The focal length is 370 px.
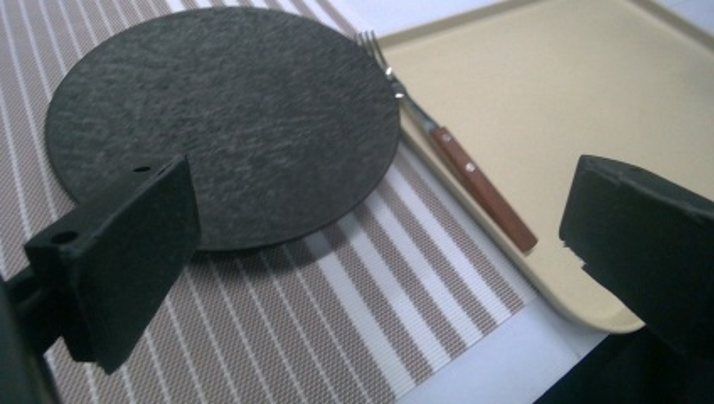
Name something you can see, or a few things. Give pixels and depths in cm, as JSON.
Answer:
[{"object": "plate", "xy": [224, 123], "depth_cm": 23.8}]

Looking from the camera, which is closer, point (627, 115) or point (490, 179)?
point (490, 179)

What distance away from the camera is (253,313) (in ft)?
0.602

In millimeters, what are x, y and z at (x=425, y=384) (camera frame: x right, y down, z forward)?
(33, 89, 177)

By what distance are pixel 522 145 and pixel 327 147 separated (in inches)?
5.81

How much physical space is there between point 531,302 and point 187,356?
18.3cm

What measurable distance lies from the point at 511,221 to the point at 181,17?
10.71 inches

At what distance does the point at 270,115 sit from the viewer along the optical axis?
24.7 centimetres

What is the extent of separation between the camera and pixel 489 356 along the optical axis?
0.619 feet

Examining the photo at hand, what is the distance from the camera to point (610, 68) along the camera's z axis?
0.346 meters

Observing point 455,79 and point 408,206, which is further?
point 455,79

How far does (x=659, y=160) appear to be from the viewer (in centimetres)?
28.5

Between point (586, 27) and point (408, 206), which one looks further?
point (586, 27)

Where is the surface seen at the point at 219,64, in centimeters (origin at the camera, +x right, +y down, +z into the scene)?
(-9.9, -9.9, 26.2)

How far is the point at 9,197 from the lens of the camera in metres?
0.198

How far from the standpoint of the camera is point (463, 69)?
0.311 metres

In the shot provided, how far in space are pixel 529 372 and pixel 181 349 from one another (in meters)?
0.173

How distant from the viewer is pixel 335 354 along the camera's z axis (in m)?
0.179
